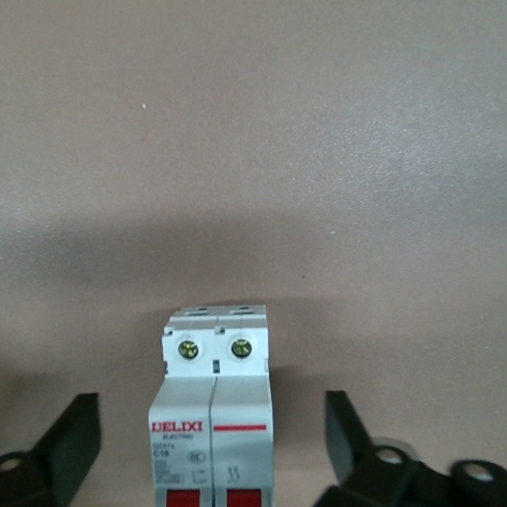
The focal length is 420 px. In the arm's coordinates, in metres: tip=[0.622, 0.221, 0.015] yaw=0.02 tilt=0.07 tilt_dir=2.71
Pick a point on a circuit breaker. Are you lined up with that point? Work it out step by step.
Circuit breaker: pixel (213, 421)
Spot straight below the gripper: (212, 402)
Offset right in the picture ≈ 0.005 m
Offset up in the picture ≈ 0.011 m, ignoring height (the point only appears below the landing spot because of the viewpoint)
Picture right, in the arm's axes = (cos(yaw), sin(yaw)) = (cos(0.02), sin(0.02)) = (1.000, 0.020)
Picture up, in the arm's axes = (-sin(yaw), cos(yaw)) = (-0.020, 1.000)
Move = offset right × picture right + offset up × picture up = 0.005 × (1.000, 0.020) + 0.011 × (-0.020, 1.000) = (0.005, 0.011) m
Goal = tip + move = (0.622, 0.221) + (0.005, 0.011) = (0.627, 0.232) m
Distance to move = √(0.005² + 0.011²) = 0.012 m
Lined up (within 0.02 m)? 0.012 < 0.02, so yes
